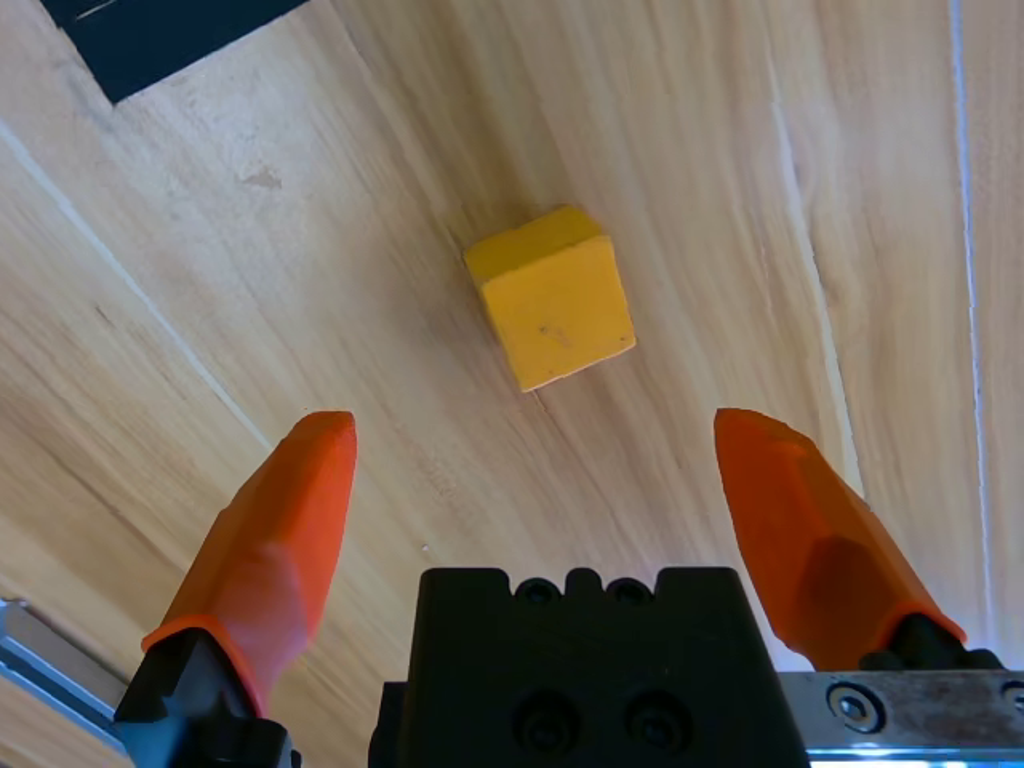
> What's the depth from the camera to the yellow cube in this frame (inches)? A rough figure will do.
7
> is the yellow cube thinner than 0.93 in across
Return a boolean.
False
